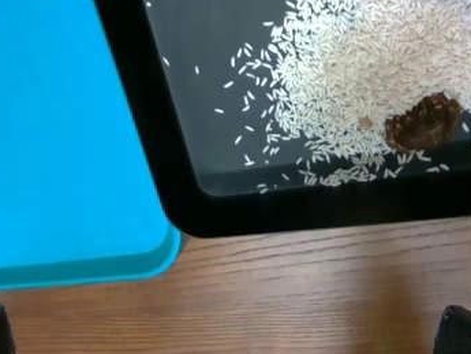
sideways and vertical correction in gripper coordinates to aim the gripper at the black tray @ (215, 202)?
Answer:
6 mm to the left, then 86 mm down
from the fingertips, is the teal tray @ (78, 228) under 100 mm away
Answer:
No
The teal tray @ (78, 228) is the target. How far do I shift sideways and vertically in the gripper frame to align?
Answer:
121 mm to the left, then 130 mm down
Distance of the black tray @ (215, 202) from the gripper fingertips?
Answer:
226 mm
